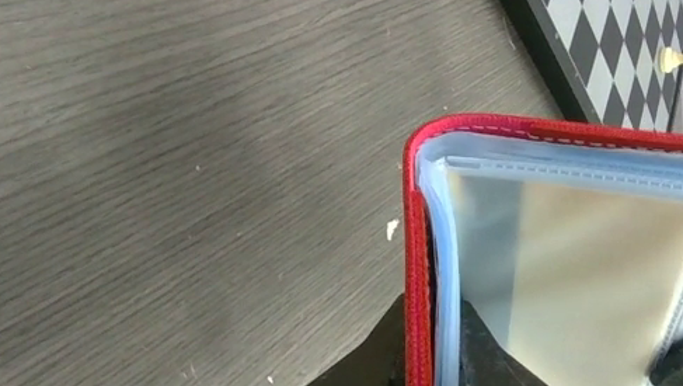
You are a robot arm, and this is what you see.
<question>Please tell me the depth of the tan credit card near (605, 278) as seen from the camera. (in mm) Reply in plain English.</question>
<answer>The estimated depth of the tan credit card near (605, 278) from the camera is 129 mm.</answer>
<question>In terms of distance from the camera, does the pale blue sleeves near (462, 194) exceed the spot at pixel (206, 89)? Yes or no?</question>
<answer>no</answer>
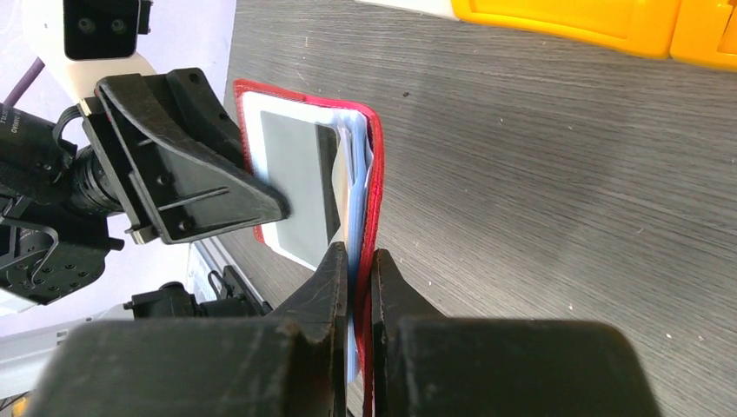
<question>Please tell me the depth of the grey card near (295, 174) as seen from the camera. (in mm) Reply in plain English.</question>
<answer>The estimated depth of the grey card near (295, 174) from the camera is 191 mm.</answer>
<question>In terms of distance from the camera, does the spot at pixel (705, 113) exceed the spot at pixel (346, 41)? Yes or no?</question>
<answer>no</answer>
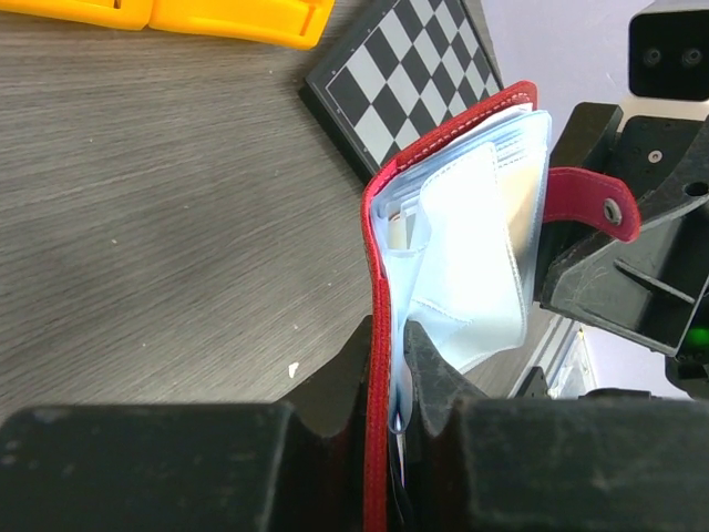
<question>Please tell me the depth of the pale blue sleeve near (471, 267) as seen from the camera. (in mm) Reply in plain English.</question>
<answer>The estimated depth of the pale blue sleeve near (471, 267) from the camera is 144 mm.</answer>
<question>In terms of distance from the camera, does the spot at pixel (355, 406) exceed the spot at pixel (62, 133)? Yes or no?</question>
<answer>no</answer>
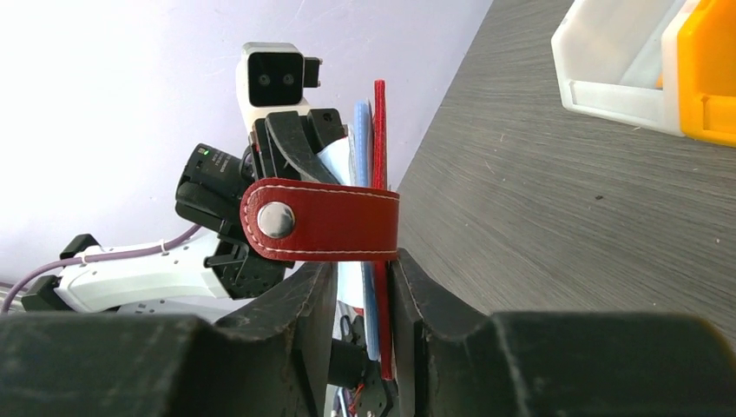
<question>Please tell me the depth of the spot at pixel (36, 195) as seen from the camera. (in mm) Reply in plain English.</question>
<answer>The estimated depth of the spot at pixel (36, 195) from the camera is 667 mm.</answer>
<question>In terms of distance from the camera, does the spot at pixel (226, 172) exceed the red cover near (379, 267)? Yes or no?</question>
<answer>yes</answer>
